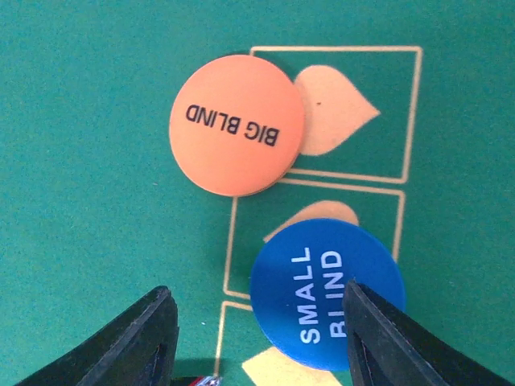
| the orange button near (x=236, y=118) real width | 1.9 inches |
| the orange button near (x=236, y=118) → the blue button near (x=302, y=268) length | 2.2 inches |
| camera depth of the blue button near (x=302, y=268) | 4.0 inches |
